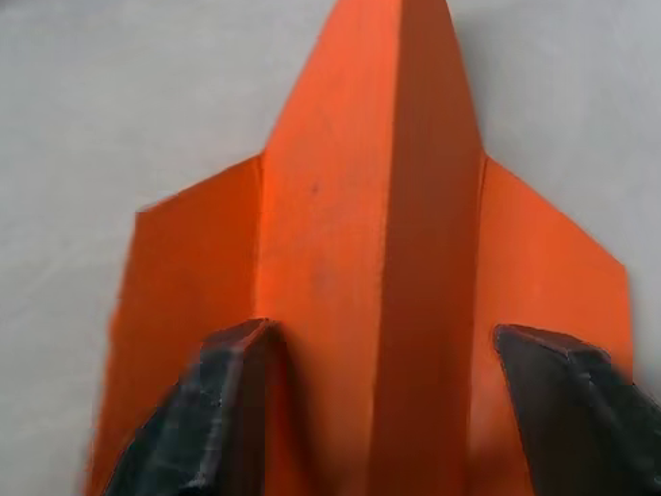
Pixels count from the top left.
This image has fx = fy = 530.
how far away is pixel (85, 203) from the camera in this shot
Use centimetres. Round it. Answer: 12 cm.
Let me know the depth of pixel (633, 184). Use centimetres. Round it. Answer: 11 cm.
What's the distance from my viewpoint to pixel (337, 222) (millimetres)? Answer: 94 mm.
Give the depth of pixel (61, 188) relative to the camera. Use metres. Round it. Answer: 0.12 m.
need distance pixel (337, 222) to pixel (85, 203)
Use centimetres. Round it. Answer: 6 cm.
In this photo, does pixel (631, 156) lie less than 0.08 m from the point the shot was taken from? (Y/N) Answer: N.
